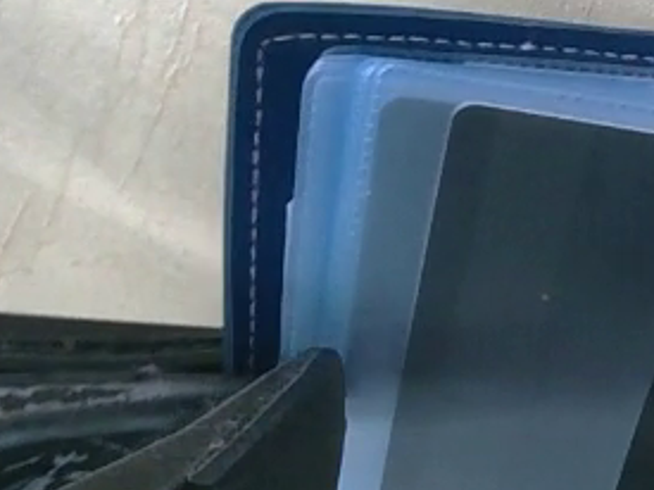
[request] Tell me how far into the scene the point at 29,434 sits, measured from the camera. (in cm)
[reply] 13.7 centimetres
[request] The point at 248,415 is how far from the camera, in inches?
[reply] 4.7 inches
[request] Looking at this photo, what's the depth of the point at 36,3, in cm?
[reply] 23.1 centimetres
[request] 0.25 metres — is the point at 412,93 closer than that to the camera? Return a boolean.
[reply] True
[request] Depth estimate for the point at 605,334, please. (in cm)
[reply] 14.9 centimetres
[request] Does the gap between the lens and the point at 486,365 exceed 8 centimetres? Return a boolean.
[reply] True
